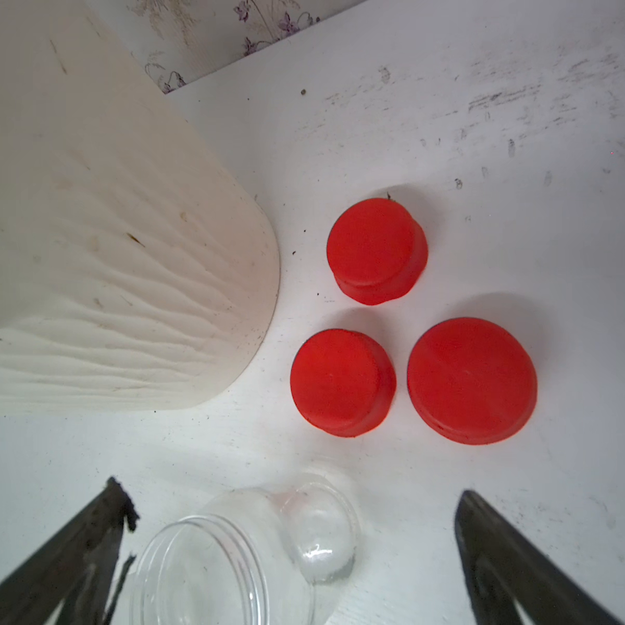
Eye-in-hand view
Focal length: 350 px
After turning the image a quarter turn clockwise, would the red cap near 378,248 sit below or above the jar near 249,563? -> Below
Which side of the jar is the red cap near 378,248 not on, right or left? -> Left
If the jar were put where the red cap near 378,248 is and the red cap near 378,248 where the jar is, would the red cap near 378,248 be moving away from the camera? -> No
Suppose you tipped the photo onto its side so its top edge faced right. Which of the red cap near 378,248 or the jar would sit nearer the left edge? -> The jar
